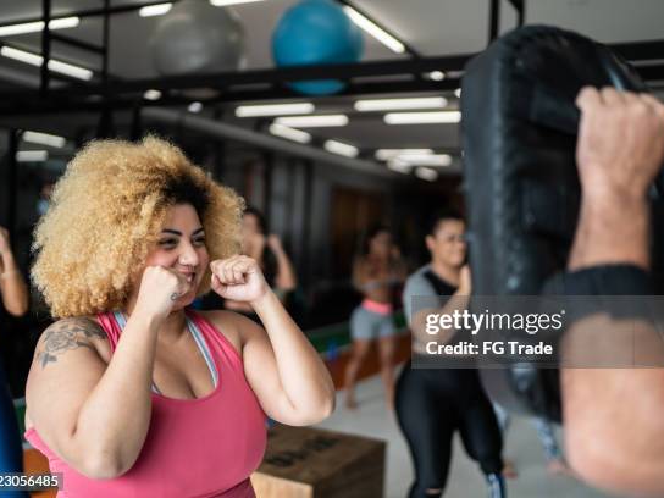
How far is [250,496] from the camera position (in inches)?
54.2

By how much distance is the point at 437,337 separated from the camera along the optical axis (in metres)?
0.60

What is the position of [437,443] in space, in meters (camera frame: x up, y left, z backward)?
(-0.82, -0.45, -2.65)

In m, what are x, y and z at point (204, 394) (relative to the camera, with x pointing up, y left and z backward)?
(-0.30, 0.27, -1.31)

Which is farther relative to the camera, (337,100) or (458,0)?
(337,100)

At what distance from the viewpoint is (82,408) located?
1.07 m

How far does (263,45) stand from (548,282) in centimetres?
537

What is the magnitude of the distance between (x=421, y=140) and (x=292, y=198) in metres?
2.38

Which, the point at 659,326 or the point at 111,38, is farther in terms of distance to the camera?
the point at 111,38

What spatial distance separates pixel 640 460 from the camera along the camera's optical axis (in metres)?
0.44

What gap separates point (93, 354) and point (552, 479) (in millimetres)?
3467

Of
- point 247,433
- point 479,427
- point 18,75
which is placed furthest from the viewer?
point 18,75

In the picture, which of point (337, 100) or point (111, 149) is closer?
point (111, 149)

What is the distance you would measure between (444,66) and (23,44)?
4.57m

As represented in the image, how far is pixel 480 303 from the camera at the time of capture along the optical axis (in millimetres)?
452

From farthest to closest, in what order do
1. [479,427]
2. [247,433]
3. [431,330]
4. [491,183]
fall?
[479,427] → [247,433] → [431,330] → [491,183]

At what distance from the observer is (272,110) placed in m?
8.21

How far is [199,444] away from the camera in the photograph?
124cm

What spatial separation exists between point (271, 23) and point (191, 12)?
1911mm

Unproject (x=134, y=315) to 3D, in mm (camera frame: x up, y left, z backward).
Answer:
(-119, 352, -1129)

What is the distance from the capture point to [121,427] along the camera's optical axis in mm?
1050

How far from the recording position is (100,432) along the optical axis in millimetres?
1035

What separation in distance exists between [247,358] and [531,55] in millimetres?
1112
